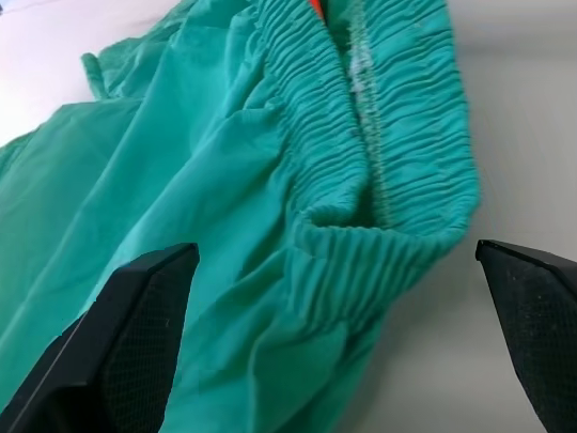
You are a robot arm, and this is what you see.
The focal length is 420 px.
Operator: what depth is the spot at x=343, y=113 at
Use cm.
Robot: 13 centimeters
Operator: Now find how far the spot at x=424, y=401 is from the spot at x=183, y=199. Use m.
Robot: 0.09 meters
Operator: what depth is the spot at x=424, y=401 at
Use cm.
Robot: 10 centimeters
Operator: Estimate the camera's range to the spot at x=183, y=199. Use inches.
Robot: 5 inches
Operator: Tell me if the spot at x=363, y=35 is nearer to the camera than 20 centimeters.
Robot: yes
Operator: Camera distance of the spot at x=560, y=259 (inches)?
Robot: 3 inches
